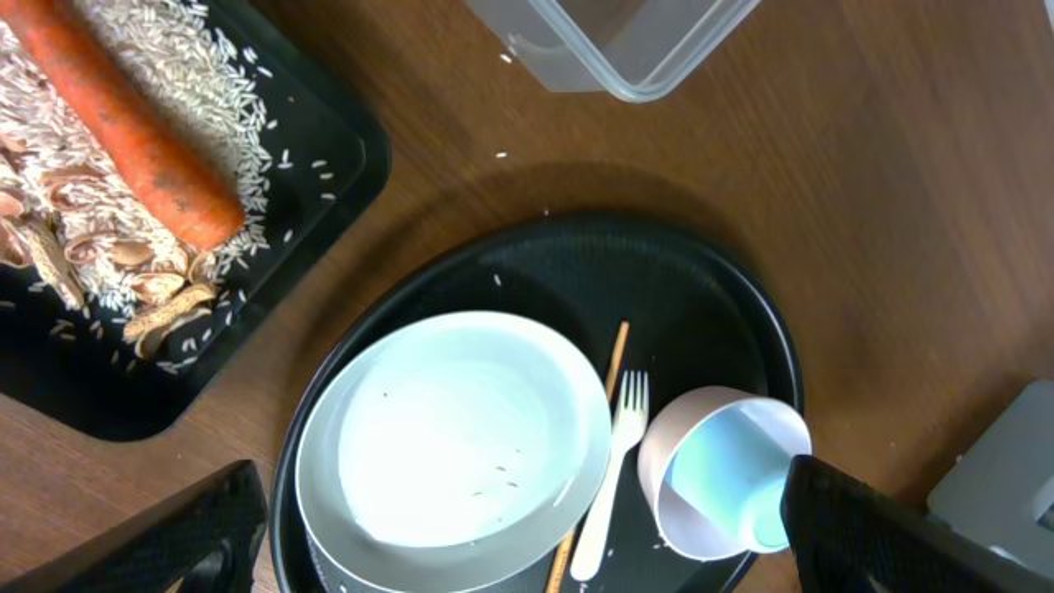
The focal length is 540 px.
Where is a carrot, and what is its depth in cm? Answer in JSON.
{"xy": [181, 190], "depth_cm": 22.7}
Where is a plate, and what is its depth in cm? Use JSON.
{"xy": [452, 458], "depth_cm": 33.1}
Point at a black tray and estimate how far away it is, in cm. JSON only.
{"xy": [580, 270], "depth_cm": 32.5}
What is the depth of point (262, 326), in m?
0.278
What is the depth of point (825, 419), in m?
0.437
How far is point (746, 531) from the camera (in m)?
0.308
